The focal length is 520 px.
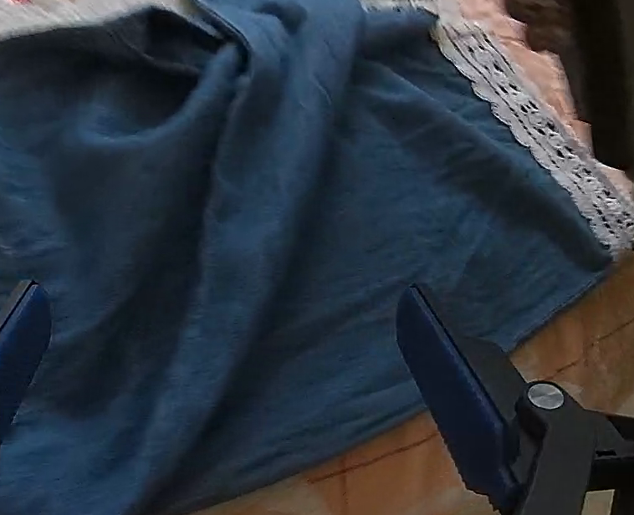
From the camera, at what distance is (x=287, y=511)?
15.7cm

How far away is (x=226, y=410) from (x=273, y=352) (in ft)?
0.087

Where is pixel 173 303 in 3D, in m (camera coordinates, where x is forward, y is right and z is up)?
(0.167, -0.047, -0.016)

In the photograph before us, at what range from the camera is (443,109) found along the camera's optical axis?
0.262m

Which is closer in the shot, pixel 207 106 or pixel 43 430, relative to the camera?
pixel 43 430

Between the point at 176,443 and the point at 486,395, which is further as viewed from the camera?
the point at 176,443

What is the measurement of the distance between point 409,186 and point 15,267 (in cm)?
16.9

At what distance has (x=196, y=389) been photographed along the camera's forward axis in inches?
6.20

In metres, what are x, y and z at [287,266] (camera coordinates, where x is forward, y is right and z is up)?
(0.189, -0.011, -0.003)

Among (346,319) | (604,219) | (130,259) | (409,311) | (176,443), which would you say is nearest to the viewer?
(409,311)

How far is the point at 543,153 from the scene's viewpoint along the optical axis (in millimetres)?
296

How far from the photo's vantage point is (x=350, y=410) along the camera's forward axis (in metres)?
0.170

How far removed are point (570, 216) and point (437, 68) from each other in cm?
12.6

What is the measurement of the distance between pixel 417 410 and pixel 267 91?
140 millimetres

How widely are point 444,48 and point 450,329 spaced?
10.87 inches

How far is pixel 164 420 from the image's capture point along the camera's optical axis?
14.7 cm

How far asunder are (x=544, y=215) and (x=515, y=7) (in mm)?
118

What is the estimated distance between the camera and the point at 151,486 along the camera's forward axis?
0.133 metres

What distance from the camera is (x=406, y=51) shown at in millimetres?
301

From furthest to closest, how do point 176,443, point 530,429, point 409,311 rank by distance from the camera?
point 176,443
point 409,311
point 530,429

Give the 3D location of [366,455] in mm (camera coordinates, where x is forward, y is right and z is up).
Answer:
(175, 20, -71)

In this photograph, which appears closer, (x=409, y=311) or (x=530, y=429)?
(x=530, y=429)

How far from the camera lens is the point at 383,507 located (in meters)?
0.171
